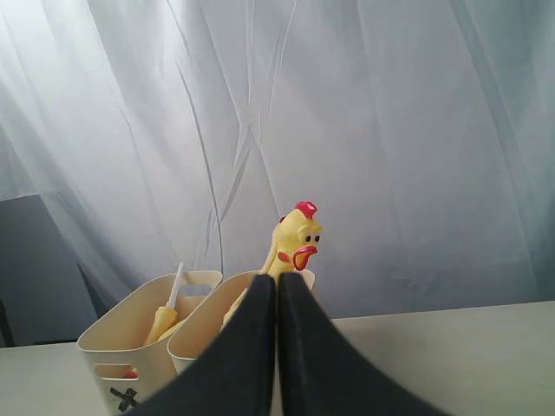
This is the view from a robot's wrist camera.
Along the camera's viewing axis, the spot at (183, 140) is 947 mm out.
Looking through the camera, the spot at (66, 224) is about 1184 mm away.
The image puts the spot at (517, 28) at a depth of 715 mm.
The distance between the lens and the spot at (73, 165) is 1052 mm.
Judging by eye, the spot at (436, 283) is 894 mm from the camera.
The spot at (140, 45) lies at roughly 903 mm from the camera.
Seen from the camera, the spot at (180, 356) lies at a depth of 615 mm.
